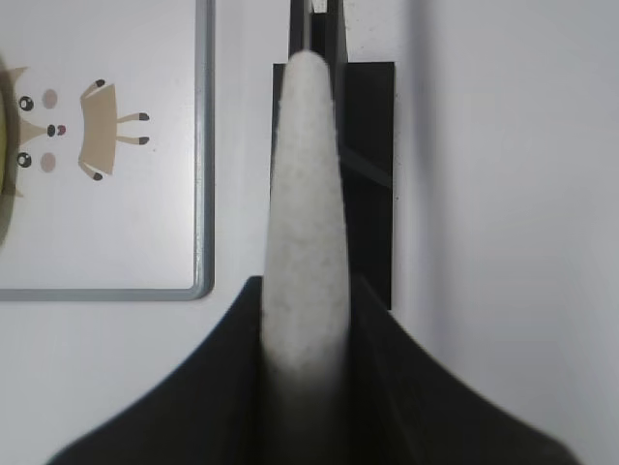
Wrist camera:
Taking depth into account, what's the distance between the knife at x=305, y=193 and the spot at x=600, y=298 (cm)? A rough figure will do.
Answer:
26 centimeters
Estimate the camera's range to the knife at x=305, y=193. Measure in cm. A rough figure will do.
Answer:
10 centimeters
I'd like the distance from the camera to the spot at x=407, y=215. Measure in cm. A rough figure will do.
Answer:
30 centimeters
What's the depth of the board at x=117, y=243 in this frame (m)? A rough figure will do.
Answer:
0.31 meters
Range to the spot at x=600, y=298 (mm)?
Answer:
289 millimeters
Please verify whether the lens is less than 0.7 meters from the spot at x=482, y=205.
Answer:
yes
